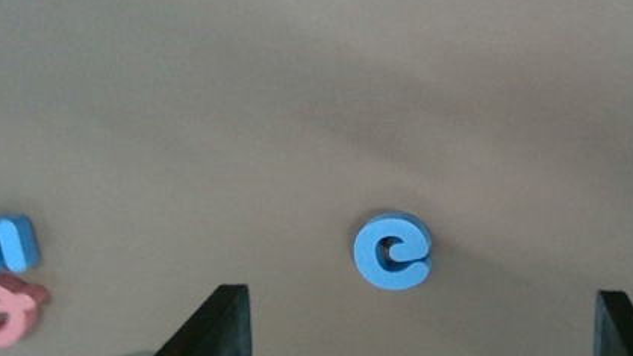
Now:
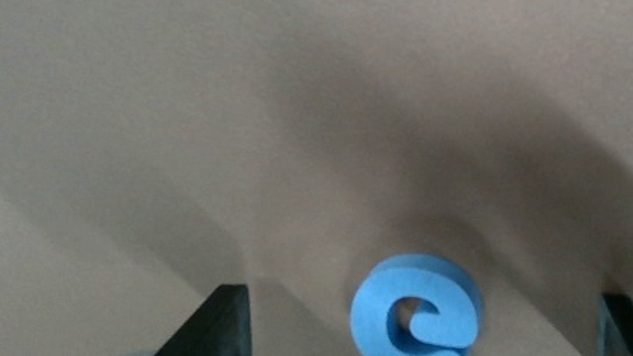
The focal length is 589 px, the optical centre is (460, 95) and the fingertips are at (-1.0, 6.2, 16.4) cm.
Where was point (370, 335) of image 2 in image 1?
[366, 261]
